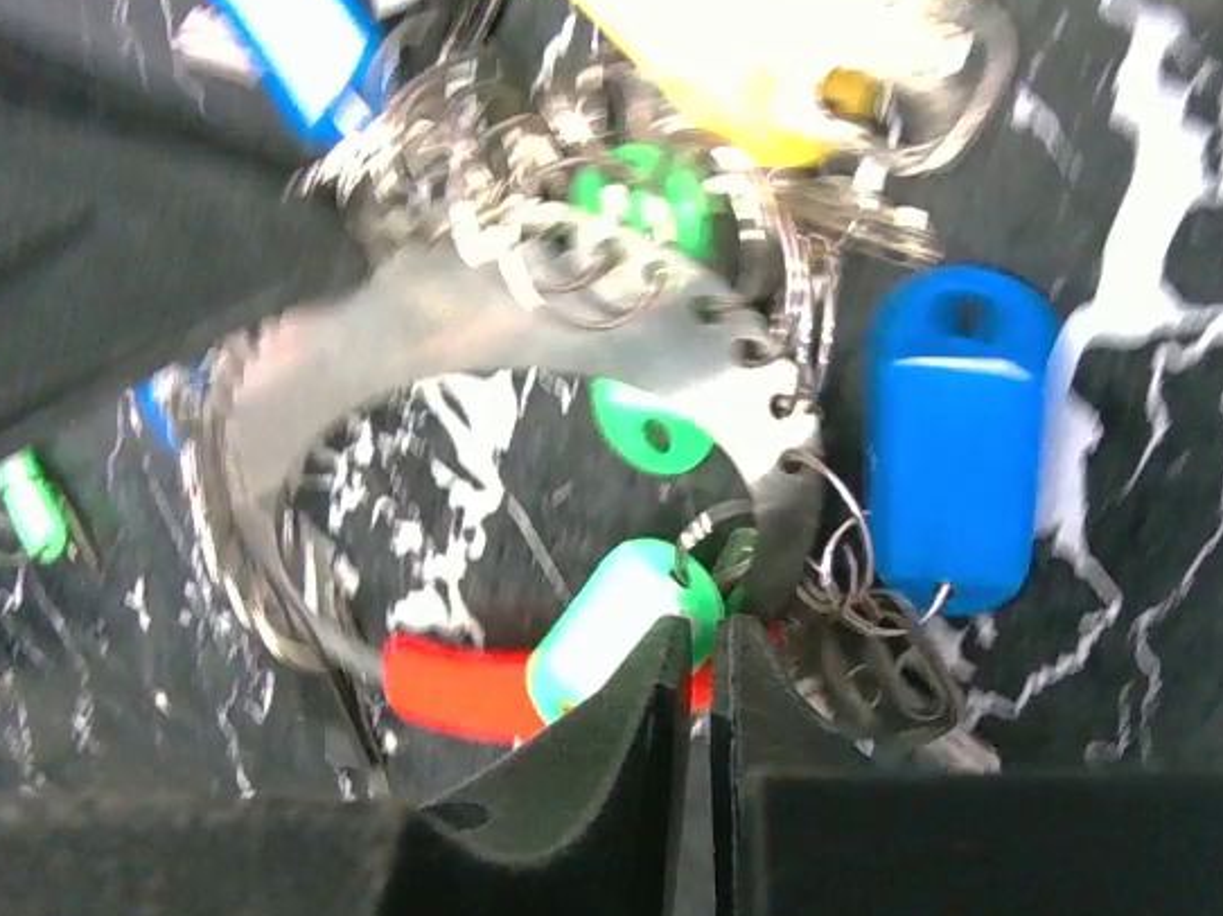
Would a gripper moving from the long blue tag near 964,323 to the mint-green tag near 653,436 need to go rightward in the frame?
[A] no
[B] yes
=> [A]
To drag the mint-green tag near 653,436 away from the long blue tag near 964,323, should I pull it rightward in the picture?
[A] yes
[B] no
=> [B]
